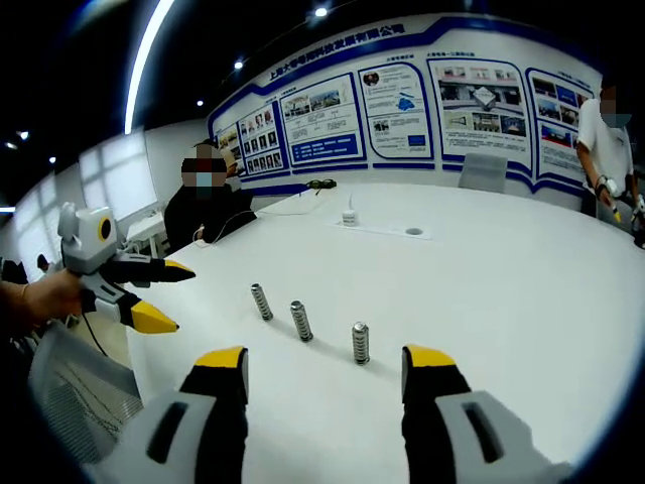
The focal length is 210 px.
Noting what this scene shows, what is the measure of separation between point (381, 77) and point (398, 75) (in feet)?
0.626

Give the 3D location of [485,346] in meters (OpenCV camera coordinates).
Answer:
(0.184, 0.113, 0.175)

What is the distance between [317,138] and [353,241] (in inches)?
95.21

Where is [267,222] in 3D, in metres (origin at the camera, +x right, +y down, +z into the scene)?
(-0.208, -0.095, 0.727)

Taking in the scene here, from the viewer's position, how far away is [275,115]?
2.616 m

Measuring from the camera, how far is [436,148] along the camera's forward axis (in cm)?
170.4

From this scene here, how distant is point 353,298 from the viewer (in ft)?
0.999

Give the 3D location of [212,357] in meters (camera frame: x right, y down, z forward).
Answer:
(-0.053, 0.051, 0.079)

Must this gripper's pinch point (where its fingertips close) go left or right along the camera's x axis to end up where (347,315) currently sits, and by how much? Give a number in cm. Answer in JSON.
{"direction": "right", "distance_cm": 2.4}

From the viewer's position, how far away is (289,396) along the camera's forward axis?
0.175 metres

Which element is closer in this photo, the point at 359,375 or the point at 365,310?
the point at 359,375

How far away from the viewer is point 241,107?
291.8 centimetres

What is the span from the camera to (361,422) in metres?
0.140

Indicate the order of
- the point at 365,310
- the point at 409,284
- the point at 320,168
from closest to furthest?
the point at 365,310 < the point at 409,284 < the point at 320,168

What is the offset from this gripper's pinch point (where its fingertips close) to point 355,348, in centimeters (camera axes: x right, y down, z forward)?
(2.5, 3.8, 7.1)

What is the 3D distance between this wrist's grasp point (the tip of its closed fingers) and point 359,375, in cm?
9.8

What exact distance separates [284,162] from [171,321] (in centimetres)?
318.0

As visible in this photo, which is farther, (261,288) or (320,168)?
(320,168)

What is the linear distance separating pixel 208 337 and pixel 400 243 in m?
0.404

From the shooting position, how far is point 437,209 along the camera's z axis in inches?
23.55

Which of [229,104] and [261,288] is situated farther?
[229,104]

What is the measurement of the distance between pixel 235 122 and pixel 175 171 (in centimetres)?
179.6

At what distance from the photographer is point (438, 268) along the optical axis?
1.081 ft

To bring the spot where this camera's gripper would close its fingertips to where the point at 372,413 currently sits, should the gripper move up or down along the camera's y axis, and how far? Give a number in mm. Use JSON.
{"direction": "down", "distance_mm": 88}

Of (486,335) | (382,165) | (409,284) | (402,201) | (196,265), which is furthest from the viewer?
(382,165)

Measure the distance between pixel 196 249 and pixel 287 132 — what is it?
2.632 meters

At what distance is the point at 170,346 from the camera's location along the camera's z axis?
0.789ft
